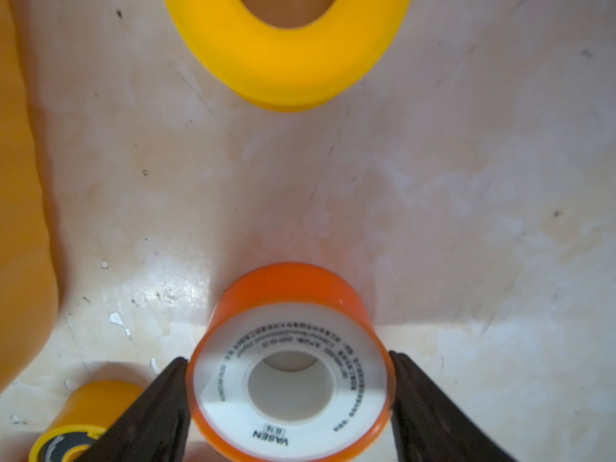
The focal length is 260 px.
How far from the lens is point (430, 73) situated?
8.8 centimetres

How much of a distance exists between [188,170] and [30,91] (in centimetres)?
5.6

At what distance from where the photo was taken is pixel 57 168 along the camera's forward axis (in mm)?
87

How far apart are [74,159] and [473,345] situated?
17.7cm

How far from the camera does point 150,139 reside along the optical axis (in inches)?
3.40

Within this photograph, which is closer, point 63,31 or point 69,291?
point 63,31

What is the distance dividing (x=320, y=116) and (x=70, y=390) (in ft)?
0.530

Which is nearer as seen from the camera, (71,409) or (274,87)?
(274,87)

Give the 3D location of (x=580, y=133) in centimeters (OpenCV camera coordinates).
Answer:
(9.6, -3.2, 9.8)

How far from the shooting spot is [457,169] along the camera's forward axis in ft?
0.322

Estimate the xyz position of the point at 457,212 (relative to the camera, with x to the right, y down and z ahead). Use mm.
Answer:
(57, -7, 103)

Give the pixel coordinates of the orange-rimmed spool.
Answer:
(289, 340)

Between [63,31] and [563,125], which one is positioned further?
[563,125]

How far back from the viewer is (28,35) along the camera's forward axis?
7.4 centimetres

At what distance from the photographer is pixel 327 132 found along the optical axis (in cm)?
9.0

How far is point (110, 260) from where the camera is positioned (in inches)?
3.88

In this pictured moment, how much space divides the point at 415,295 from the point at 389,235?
0.093 feet

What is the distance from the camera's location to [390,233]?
104mm
